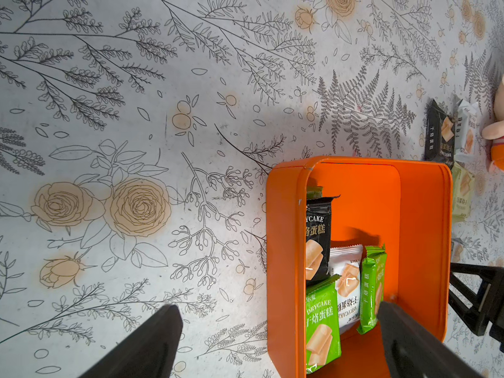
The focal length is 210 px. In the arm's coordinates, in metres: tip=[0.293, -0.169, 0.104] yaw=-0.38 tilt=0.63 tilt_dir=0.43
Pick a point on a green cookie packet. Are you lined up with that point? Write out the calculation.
Green cookie packet: pixel (374, 263)
Going straight down, the gripper lands at: (223, 252)
Error right in the image: about 0.148 m
Error up in the image: about -0.023 m
Image right, in the arm's axes = (cos(yaw), sin(yaw)) = (cos(-0.38), sin(-0.38)) = (0.929, -0.371)
Image up, in the arm's axes = (-sin(yaw), cos(yaw)) = (0.371, 0.929)
Move = error right * image right + error up * image up = 0.148 * (0.929, -0.371) + (-0.023) * (0.371, 0.929) = (0.129, -0.076) m
Goal = tip + move = (0.293, -0.169) + (0.129, -0.076) = (0.422, -0.245) m
Length of the move = sqrt(0.129^2 + (-0.076)^2) = 0.150 m
Lined up (within 0.02 m)? 0.150 >= 0.02, so no
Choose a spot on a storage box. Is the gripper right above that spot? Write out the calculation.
Storage box: pixel (393, 205)
Going straight down, the gripper lands at: (223, 252)
Error right in the image: about 0.210 m
Error up in the image: about 0.029 m
Image right, in the arm's axes = (cos(yaw), sin(yaw)) = (cos(-0.38), sin(-0.38)) = (0.929, -0.371)
Image up, in the arm's axes = (-sin(yaw), cos(yaw)) = (0.371, 0.929)
Move = error right * image right + error up * image up = 0.210 * (0.929, -0.371) + 0.029 * (0.371, 0.929) = (0.206, -0.051) m
Goal = tip + move = (0.293, -0.169) + (0.206, -0.051) = (0.499, -0.220) m
Length of the move = sqrt(0.206^2 + (-0.051)^2) = 0.212 m
Lined up (within 0.02 m)? 0.212 >= 0.02, so no
